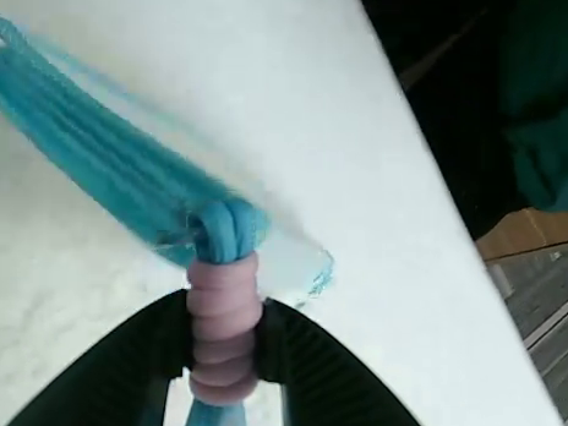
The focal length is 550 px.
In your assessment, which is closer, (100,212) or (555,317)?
(100,212)

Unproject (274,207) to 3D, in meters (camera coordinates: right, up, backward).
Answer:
(-0.006, 0.004, -0.386)

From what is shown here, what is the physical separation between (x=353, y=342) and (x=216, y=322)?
0.279 m

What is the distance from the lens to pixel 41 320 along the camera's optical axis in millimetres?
302

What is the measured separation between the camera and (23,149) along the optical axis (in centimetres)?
31.9

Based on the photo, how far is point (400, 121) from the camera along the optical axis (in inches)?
17.94

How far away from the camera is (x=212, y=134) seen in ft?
1.238

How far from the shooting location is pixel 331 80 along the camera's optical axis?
1.424ft

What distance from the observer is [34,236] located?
31.1 cm

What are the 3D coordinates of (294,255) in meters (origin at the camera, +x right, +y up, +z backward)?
(0.007, -0.029, -0.384)

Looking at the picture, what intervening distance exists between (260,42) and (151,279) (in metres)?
0.195

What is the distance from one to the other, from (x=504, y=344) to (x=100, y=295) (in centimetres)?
31.8

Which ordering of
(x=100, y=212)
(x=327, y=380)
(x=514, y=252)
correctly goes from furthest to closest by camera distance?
1. (x=514, y=252)
2. (x=100, y=212)
3. (x=327, y=380)

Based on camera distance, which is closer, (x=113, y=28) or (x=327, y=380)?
(x=327, y=380)

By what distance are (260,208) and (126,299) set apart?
0.361 ft

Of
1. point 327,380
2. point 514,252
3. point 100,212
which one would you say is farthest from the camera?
point 514,252

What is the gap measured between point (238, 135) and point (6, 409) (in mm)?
221

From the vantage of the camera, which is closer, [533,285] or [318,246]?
[318,246]

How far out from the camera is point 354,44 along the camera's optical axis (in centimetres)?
45.3

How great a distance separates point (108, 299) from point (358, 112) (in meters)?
0.238

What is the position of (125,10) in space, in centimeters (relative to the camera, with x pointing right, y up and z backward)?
(-10.6, 13.5, -36.9)

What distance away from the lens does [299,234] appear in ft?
1.280

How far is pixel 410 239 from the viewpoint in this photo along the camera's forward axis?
433mm
